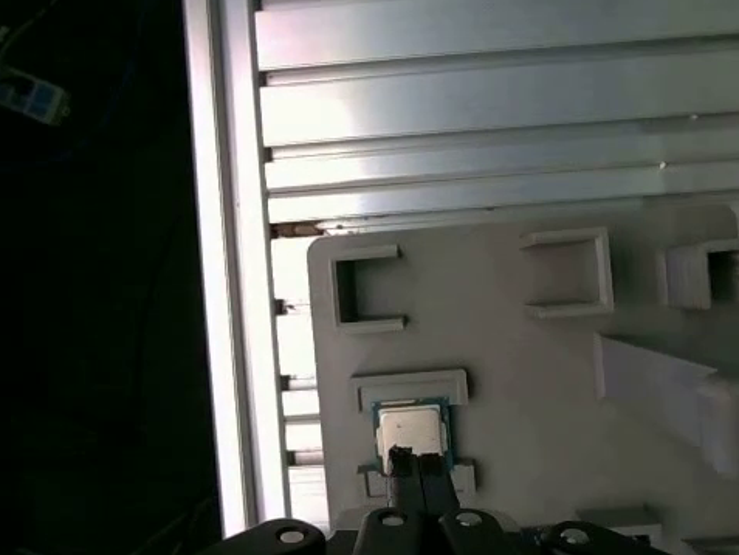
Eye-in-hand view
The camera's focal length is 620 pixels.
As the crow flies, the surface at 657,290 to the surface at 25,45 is 129.9 centimeters.
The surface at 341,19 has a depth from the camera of 32.0 centimeters.
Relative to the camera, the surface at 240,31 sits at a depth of 32.4 centimeters.
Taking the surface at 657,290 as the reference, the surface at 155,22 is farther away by 89.3 centimeters.
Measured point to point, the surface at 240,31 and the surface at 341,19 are 5.3 centimeters apart.
